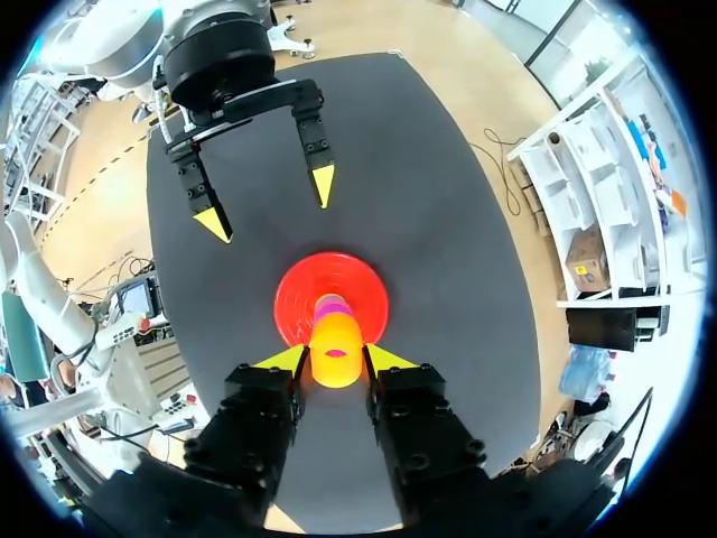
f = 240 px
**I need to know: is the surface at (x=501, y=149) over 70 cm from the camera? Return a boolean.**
true

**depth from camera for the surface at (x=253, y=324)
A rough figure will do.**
35 cm, roughly.

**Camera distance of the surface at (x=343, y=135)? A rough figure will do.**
That's 39 cm.

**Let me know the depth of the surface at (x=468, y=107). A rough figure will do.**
Depth: 120 cm.

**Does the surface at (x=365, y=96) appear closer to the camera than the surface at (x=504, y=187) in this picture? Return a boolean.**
true

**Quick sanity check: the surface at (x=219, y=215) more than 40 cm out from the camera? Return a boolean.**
false

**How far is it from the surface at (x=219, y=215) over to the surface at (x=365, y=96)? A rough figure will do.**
40 cm or so.

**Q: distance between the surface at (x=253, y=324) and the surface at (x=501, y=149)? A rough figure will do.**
Straight line: 167 cm.

